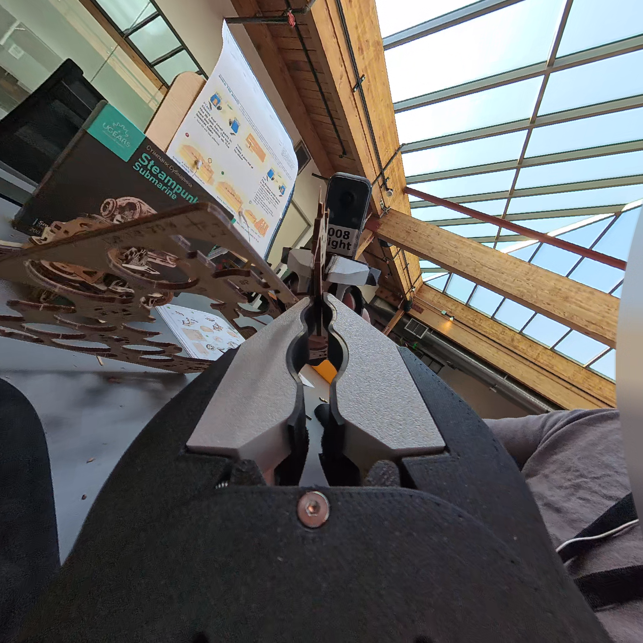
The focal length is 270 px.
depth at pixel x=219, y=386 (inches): 3.2
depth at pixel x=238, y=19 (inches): 117.1
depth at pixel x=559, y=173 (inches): 186.3
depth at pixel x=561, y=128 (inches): 157.9
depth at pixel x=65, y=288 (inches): 4.8
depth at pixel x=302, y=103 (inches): 169.1
